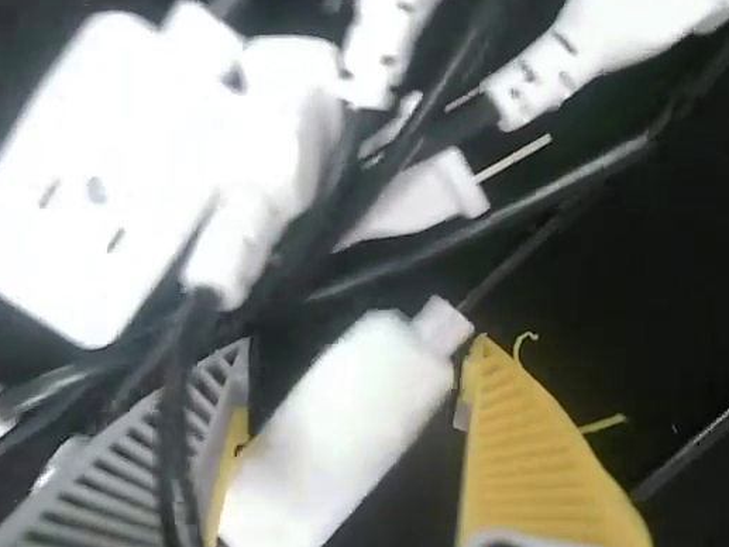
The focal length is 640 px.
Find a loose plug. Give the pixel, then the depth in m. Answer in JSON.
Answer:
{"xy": [425, 198], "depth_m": 0.103}

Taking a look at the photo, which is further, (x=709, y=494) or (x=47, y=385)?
(x=709, y=494)

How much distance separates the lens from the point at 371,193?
102 millimetres

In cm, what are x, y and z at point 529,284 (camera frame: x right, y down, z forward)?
(3.0, 0.2, 12.2)

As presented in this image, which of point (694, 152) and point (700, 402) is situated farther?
point (700, 402)

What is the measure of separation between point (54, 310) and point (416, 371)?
59mm

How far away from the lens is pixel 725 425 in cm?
13.7

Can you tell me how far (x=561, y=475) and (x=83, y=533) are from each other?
6.4 cm

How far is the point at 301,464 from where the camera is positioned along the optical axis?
0.350 feet

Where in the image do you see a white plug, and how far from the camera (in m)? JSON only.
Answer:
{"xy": [333, 447], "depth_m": 0.105}

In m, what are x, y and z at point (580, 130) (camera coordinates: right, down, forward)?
(0.036, -0.024, 0.111)

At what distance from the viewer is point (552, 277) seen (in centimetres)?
12.1

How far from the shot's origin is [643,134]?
112 millimetres

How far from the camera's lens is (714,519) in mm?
147

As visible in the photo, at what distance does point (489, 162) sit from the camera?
0.112m

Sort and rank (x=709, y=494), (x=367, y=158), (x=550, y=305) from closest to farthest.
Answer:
(x=367, y=158), (x=550, y=305), (x=709, y=494)

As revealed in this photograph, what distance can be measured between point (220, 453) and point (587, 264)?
7.3cm

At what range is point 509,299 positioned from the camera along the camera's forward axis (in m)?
0.123

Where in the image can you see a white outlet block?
(95,220)

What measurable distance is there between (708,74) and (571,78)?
0.031 m
